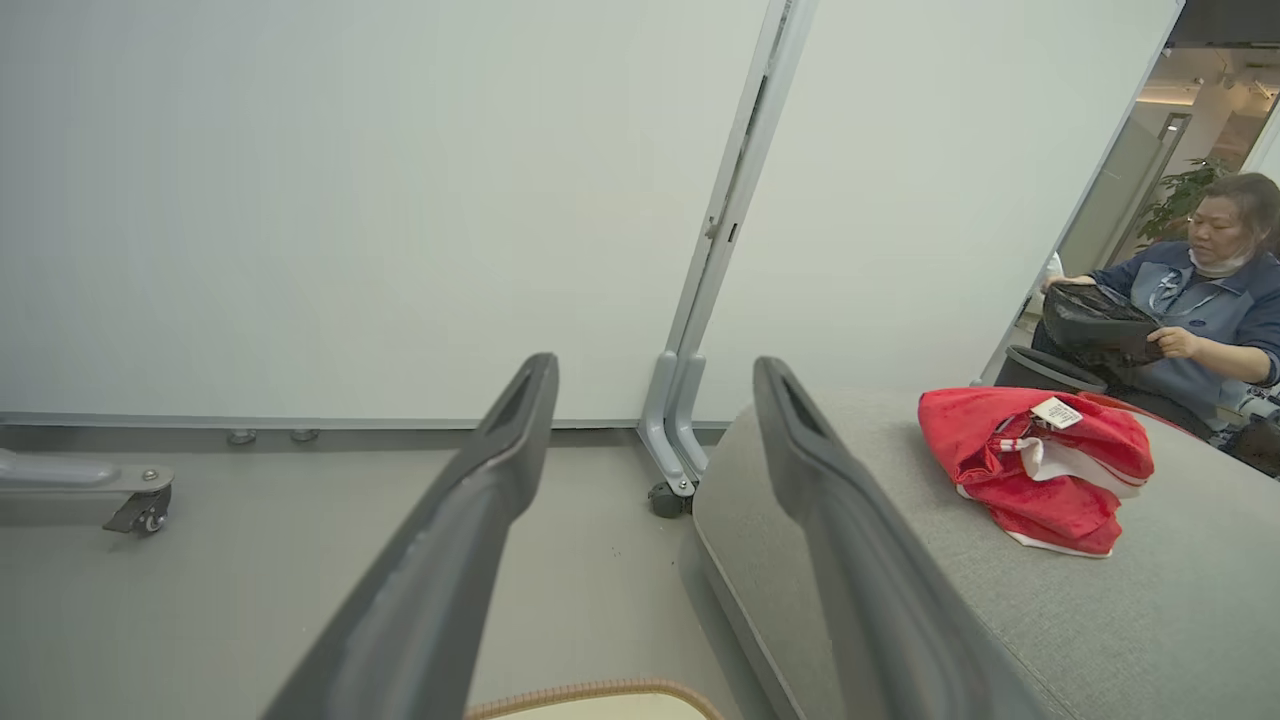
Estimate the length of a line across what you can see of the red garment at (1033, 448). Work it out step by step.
True size ≈ 13.9 cm
Endpoints: (1015, 538), (1046, 391)
Apparent size = √((1046 − 1015)² + (538 − 391)²) = 150 px
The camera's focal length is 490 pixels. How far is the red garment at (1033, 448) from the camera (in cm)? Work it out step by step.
Distance = focal length × true size / apparent size = 490 × 13.9 / 150 = 45.4 cm
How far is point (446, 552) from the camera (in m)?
0.063
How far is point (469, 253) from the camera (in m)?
0.724
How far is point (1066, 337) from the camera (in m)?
1.596
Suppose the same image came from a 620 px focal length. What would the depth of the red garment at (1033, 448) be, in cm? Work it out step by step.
Distance = focal length × true size / apparent size = 620 × 13.9 / 150 = 57.5 cm
